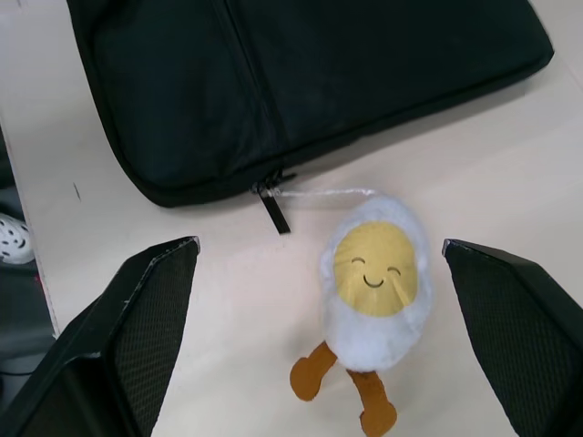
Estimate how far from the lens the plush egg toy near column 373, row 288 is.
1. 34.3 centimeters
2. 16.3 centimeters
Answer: 2.
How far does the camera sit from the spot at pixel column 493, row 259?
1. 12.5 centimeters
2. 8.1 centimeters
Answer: 2.
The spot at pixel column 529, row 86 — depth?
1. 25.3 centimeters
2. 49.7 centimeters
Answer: 1.
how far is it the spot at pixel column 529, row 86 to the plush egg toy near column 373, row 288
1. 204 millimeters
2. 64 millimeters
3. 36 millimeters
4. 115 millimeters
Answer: 1.
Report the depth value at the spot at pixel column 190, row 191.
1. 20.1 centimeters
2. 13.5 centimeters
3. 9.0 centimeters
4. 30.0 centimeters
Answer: 1.
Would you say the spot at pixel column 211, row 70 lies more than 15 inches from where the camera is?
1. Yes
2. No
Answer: 2.
